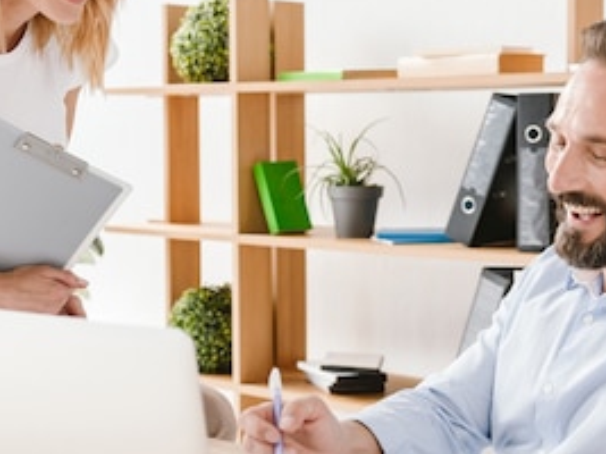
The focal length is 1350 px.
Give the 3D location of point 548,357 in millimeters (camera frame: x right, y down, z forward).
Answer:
(296, 158, 1674)

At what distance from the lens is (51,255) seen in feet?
6.07

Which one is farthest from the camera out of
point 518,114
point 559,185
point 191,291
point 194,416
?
point 191,291

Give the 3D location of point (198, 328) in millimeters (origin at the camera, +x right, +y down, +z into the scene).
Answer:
(-255, 246, 3276)

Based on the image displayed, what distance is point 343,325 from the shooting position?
3417mm

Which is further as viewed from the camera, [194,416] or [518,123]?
[518,123]

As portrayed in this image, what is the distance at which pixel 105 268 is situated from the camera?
394cm

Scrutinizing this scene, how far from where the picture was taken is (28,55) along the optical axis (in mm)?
2025

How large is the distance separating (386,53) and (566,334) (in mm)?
1683

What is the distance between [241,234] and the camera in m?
3.14

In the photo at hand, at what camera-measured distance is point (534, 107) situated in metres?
2.75

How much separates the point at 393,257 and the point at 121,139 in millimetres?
993

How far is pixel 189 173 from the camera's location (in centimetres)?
347

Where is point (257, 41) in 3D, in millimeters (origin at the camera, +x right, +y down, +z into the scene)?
(-107, -433, 3147)

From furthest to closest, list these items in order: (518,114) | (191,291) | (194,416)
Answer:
1. (191,291)
2. (518,114)
3. (194,416)

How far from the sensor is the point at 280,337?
10.9 feet

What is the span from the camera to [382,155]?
329cm

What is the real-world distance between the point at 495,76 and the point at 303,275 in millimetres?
869

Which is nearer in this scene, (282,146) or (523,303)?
(523,303)

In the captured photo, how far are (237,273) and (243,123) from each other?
0.35 m

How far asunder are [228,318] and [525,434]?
1.68 m

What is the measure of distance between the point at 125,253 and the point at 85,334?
2819 millimetres

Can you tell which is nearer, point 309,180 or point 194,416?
point 194,416
